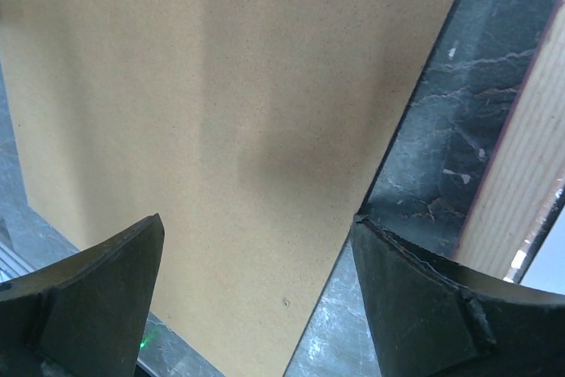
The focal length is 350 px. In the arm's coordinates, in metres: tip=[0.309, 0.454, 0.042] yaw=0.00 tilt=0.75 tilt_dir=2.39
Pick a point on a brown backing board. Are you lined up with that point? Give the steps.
Brown backing board: at (558, 102)
Going straight down, the gripper lands at: (288, 198)
Offset right in the image ≈ 0.089 m
Offset up in the image ≈ 0.056 m
Image right, in the arm's axes = (cos(yaw), sin(yaw)) = (cos(0.00), sin(0.00)) = (1.000, 0.000)
Image up, in the arm's axes = (-sin(yaw), cos(yaw)) = (0.000, 1.000)
Move = offset right × image right + offset up × image up = 0.089 × (1.000, 0.000) + 0.056 × (0.000, 1.000) = (0.089, 0.056) m
New position = tip + move = (0.309, 0.454) + (0.089, 0.056) = (0.398, 0.510) m
Length of the move = √(0.089² + 0.056²) = 0.105 m
Lined up (within 0.02 m)? 0.105 ≥ 0.02, so no
